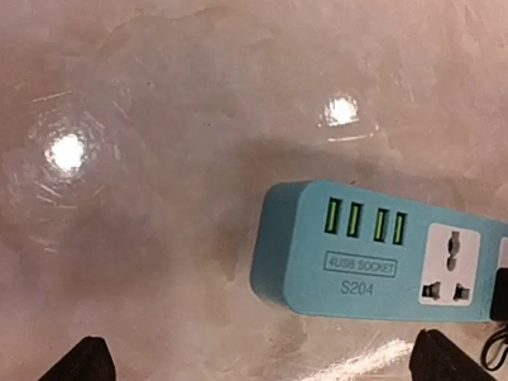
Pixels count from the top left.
Q1. whats the distance gripper tips -> the teal power strip @ 343,251
I need it in mm. Answer in a sentence.
A1. I estimate 68 mm.

